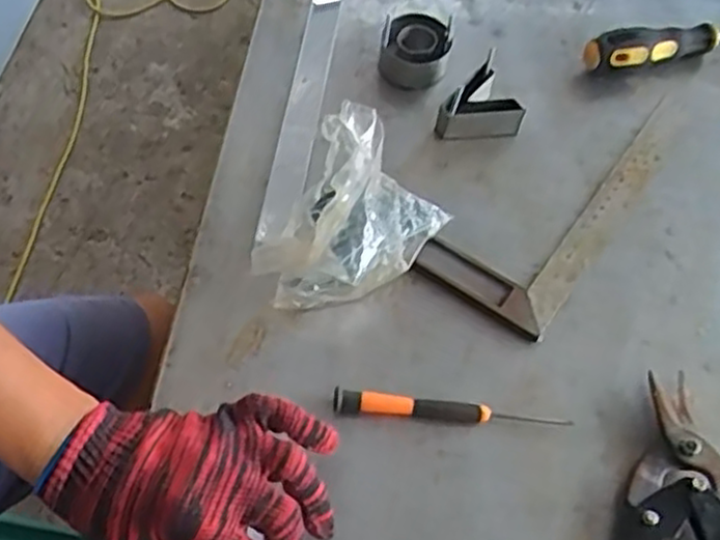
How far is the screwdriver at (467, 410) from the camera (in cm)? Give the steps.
Edges: (332, 400), (571, 422)
Physical size parallel to the image plane ~ 14.8 cm
Size in pixels = sqrt((571 - 332)**2 + (422 - 400)**2) = 240 px
Focal length ~ 780 px
Depth = focal length * physical size / size in pixels = 780 * 14.8 / 240 = 48.1 cm
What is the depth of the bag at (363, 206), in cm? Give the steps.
Edges: (273, 306), (424, 199)
Physical size parallel to the image plane ~ 12.0 cm
Size in pixels = sqrt((424 - 273)**2 + (306 - 199)**2) = 185 px
Depth = focal length * physical size / size in pixels = 780 * 12.0 / 185 = 50.6 cm
